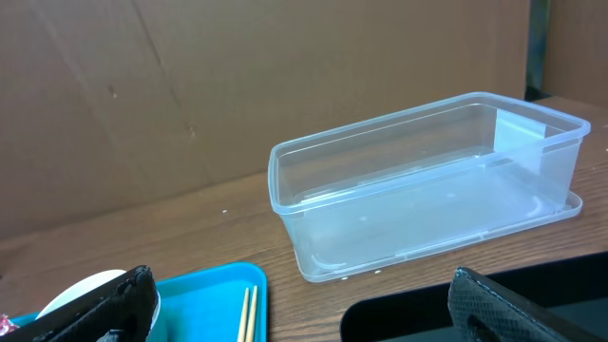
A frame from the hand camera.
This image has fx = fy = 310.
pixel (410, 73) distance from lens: 23 in
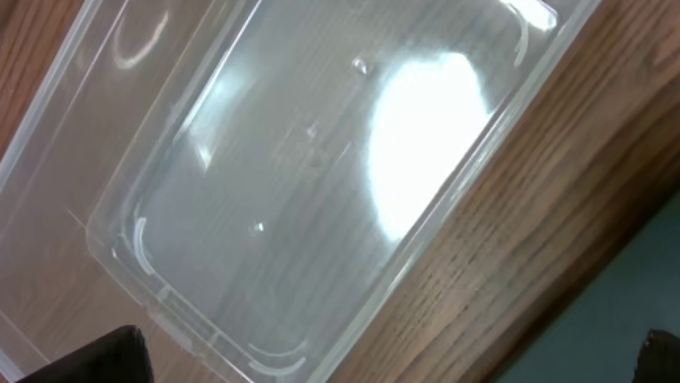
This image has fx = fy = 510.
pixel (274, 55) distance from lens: 12 in
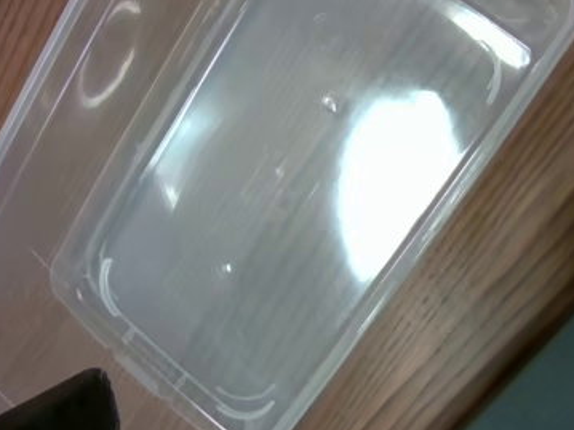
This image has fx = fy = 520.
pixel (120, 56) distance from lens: 14 in
